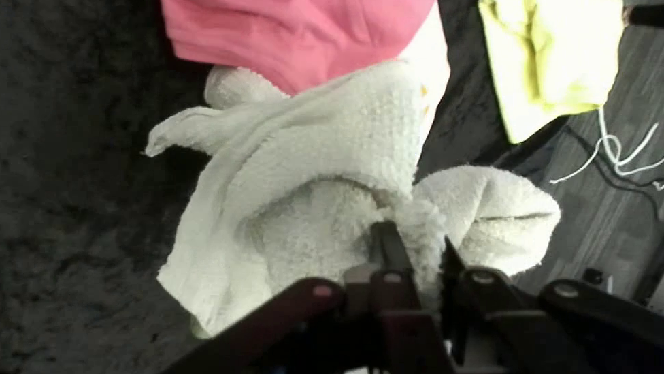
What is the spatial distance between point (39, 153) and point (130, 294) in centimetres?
13.3

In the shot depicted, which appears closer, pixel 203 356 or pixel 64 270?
pixel 203 356

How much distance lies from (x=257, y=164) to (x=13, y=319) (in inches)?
11.95

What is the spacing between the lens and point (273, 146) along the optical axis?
0.183 meters

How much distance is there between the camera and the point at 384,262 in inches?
5.58

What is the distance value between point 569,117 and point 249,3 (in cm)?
42.8

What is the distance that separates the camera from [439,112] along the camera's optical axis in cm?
49.1

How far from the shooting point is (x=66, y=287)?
0.382 meters

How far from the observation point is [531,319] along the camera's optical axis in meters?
0.104

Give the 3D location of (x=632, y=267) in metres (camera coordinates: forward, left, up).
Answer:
(2.475, -1.464, -0.392)

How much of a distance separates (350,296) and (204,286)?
0.089m

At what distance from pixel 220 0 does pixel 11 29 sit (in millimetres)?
146

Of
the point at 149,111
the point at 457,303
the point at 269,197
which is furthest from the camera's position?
the point at 149,111

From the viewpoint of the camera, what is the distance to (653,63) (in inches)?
81.30

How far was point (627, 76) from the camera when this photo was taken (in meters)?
2.034

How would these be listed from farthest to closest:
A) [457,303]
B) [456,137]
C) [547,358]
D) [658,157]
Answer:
[658,157], [456,137], [457,303], [547,358]

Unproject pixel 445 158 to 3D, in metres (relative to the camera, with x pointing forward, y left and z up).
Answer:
(0.511, -0.116, 0.029)

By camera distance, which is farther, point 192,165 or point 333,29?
point 192,165

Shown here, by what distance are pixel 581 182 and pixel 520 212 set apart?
2162 millimetres

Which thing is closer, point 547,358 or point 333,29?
point 547,358

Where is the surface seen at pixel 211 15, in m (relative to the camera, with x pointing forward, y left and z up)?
(0.306, 0.074, 0.106)

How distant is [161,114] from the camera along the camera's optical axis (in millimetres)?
376

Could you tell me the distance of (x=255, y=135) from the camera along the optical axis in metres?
0.193
